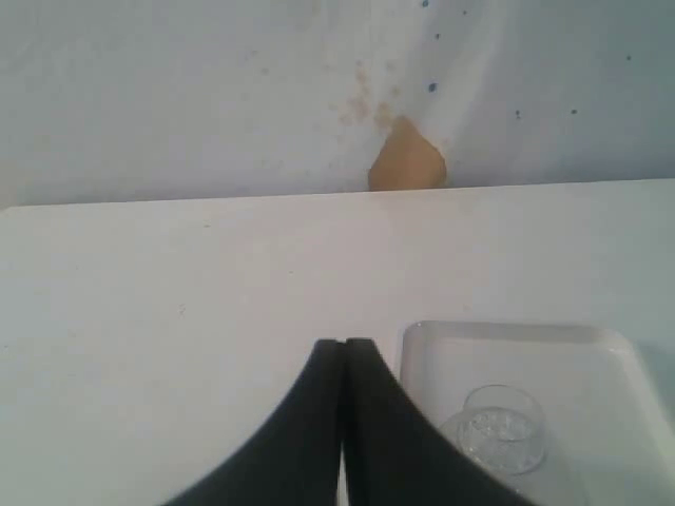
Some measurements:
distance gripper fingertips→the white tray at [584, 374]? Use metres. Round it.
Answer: 0.33
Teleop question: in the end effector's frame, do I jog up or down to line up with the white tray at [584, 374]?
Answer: down
